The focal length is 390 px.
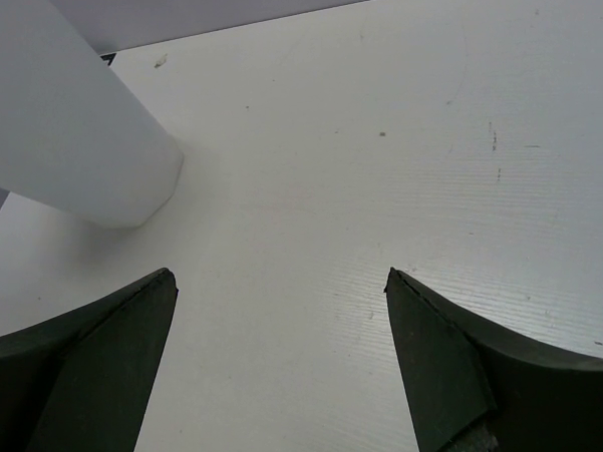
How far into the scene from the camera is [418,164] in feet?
1.29

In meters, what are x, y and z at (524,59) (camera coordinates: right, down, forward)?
(0.222, -0.166, 0.394)

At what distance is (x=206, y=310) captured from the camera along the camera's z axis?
0.43 meters

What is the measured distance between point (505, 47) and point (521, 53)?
19 mm

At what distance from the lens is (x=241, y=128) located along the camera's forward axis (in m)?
0.53

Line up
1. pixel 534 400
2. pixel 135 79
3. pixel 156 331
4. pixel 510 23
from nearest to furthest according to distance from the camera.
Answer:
pixel 534 400, pixel 156 331, pixel 510 23, pixel 135 79

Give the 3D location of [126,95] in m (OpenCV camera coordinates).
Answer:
(-0.207, -0.155, 0.464)

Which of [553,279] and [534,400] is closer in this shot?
[534,400]

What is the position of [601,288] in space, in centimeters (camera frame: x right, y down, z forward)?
(22.0, 4.6, 28.6)

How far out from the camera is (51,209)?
2.124ft

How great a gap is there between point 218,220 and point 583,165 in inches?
14.57

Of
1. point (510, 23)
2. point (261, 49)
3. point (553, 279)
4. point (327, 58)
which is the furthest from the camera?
point (261, 49)

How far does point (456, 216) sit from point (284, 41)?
37.3 centimetres

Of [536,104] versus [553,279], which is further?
[536,104]

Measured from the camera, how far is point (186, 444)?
370 mm

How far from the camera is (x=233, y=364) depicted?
0.39m

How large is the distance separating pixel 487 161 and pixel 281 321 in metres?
0.25

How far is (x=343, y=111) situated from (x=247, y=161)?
0.13 meters

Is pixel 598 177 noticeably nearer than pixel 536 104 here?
Yes

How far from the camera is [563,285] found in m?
0.30

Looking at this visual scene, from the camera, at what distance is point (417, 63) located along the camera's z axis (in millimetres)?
449

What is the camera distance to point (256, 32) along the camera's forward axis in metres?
0.61

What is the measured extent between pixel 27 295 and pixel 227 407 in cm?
40.7
